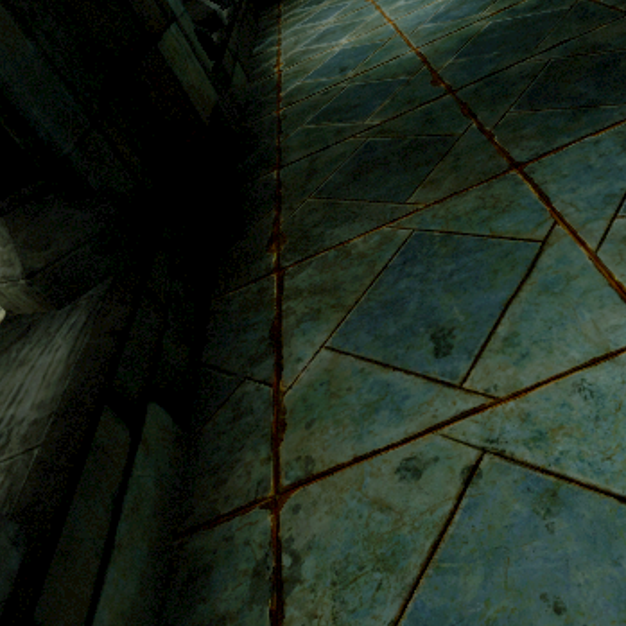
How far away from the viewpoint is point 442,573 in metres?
0.98

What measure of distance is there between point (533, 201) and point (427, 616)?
44.7 inches

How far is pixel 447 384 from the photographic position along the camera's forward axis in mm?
1262

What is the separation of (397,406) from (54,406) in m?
0.67

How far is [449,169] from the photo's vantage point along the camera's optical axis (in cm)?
195

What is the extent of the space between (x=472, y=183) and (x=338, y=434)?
976 millimetres

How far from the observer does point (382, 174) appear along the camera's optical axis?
2.15 m

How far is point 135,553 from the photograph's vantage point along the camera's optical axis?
1220mm

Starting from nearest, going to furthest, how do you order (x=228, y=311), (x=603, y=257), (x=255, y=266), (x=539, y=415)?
1. (x=539, y=415)
2. (x=603, y=257)
3. (x=228, y=311)
4. (x=255, y=266)

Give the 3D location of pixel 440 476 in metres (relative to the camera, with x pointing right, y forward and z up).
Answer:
(0.25, 1.11, -0.31)

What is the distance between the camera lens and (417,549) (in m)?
1.03

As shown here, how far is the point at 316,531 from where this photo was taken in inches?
45.9

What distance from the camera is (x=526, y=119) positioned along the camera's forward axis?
77.6 inches

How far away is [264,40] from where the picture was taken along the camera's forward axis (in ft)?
16.9

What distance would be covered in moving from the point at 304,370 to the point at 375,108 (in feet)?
5.48

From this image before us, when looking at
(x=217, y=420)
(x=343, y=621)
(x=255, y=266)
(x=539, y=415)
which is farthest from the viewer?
(x=255, y=266)

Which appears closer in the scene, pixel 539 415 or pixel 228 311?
pixel 539 415

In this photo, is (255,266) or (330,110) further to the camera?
(330,110)

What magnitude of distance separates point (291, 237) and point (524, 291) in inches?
38.8

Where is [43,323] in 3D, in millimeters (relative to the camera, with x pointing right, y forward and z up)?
(-622, 1508, -17)

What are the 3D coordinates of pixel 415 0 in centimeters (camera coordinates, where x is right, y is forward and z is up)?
(76, 400, 231)

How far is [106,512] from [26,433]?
8.1 inches

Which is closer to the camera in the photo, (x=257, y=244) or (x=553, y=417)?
(x=553, y=417)
